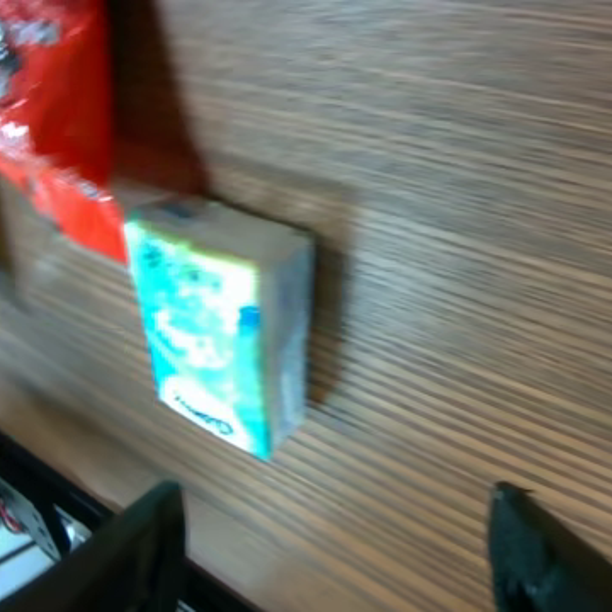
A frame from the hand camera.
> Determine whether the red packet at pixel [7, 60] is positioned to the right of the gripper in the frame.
no
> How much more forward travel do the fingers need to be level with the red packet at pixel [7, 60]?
Depth-wise, along the approach, the red packet at pixel [7, 60] lies in front of the fingers by 0.085 metres.
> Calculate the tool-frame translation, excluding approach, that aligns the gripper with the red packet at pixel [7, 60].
The in-plane displacement from the gripper axis to the red packet at pixel [7, 60] amounts to 0.087 metres left and 0.070 metres up.
